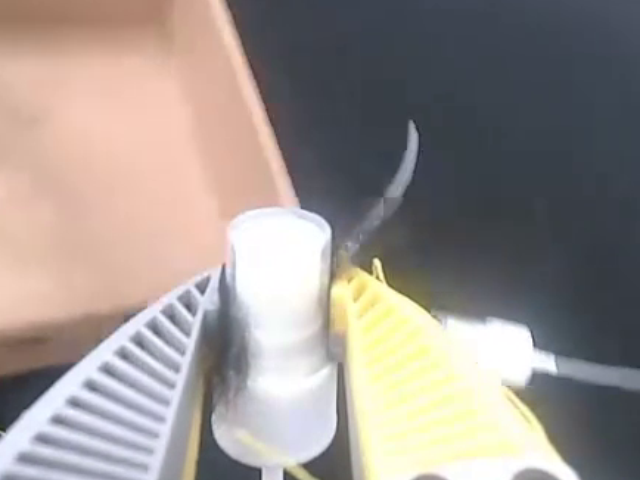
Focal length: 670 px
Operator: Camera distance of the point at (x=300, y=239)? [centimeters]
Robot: About 11.7 centimeters
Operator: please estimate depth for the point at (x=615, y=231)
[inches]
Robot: About 15.1 inches
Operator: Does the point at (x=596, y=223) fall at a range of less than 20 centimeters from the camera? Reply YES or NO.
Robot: NO
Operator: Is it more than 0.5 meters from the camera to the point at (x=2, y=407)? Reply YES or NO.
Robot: NO
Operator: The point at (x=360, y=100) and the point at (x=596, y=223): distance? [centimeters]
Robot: About 15.2 centimeters
